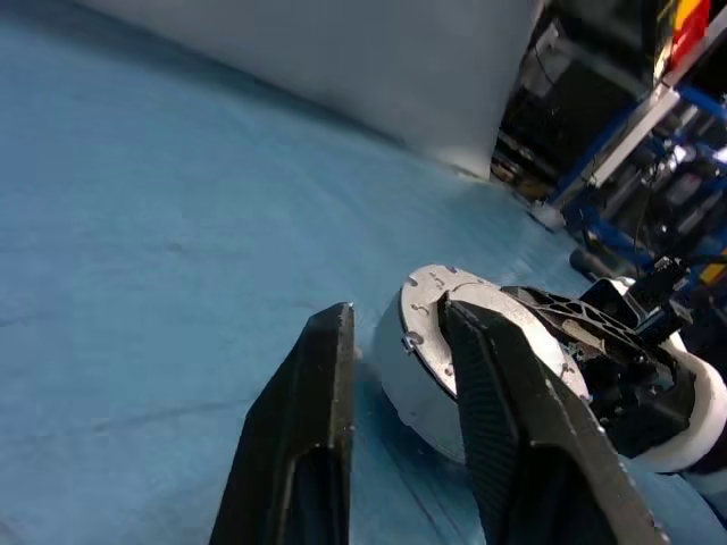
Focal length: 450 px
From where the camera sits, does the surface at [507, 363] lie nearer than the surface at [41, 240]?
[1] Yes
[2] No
[1] Yes
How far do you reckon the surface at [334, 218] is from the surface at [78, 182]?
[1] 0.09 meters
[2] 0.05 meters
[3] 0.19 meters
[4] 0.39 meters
[3] 0.19 meters
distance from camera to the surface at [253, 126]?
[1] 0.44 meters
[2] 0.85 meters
[1] 0.44 meters
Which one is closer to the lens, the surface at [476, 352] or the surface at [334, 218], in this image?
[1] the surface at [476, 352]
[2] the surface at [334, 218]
[1] the surface at [476, 352]
